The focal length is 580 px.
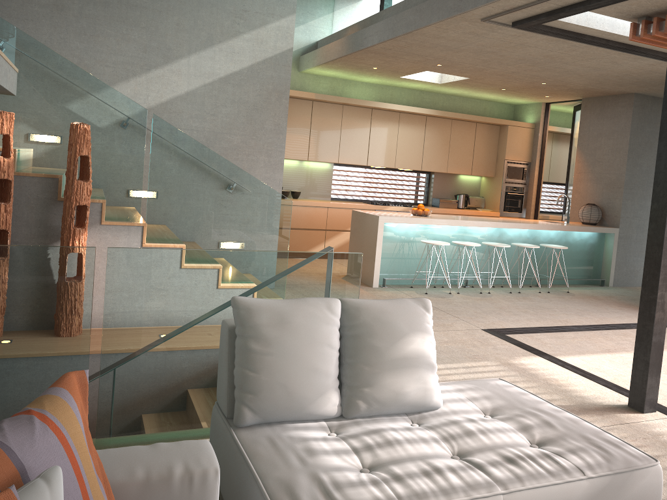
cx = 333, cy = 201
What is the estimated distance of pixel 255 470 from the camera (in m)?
1.95

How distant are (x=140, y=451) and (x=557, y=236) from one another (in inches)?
310

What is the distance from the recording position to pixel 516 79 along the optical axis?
8.33 meters

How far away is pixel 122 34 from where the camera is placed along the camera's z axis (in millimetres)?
5817

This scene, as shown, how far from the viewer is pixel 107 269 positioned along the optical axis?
2697 millimetres

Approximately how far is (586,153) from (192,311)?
824 centimetres

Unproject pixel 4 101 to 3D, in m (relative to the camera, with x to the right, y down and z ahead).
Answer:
(-2.46, -0.75, 4.32)

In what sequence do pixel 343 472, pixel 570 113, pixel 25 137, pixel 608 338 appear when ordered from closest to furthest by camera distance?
pixel 343 472, pixel 25 137, pixel 608 338, pixel 570 113

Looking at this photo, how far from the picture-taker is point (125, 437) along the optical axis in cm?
279

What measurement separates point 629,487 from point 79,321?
7.89ft

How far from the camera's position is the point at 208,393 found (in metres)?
2.93

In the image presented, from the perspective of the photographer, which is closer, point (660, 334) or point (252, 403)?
point (252, 403)

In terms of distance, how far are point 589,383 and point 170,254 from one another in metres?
3.29

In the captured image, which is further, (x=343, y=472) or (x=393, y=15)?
(x=393, y=15)

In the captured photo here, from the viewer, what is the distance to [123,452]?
1.64m

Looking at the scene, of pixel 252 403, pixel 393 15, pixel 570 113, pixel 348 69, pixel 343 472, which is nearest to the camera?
pixel 343 472

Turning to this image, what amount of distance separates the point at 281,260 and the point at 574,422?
1.57m

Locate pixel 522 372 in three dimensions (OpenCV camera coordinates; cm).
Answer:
(146, 131, 443)

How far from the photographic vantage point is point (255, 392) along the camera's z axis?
2247 mm

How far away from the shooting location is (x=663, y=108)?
3.78 m

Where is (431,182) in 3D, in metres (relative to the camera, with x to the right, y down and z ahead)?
(1.80, -0.35, 10.58)

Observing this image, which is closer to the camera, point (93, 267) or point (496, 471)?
point (496, 471)

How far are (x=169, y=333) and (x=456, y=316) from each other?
3.90m
